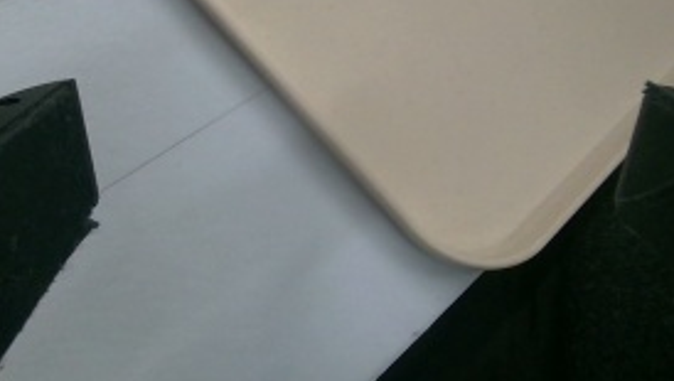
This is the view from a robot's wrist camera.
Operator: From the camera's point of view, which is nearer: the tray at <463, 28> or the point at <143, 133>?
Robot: point at <143, 133>
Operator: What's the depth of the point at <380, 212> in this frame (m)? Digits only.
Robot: 0.201
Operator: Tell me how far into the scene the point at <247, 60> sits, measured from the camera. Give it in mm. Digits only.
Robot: 215
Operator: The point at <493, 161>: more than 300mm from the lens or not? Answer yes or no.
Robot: No
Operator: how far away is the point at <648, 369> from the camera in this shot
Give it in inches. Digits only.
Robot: 7.9
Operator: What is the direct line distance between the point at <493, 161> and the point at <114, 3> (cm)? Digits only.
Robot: 16.8
